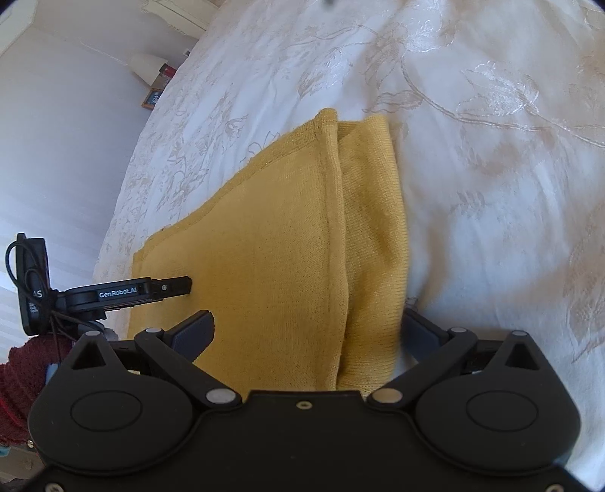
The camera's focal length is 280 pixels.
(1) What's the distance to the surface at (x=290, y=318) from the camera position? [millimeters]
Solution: 148 millimeters
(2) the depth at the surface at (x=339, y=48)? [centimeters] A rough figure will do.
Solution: 21 centimeters
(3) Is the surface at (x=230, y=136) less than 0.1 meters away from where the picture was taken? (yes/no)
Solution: No
